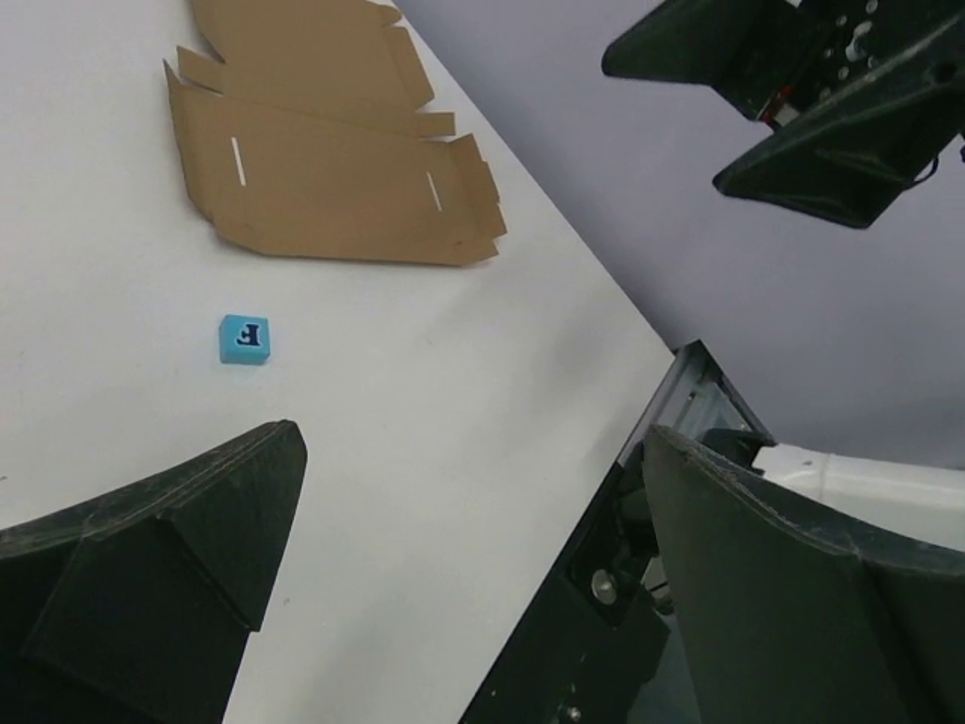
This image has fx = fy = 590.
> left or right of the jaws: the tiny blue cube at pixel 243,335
Should be left.
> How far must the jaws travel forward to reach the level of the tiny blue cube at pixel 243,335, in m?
The tiny blue cube at pixel 243,335: 0.188 m.
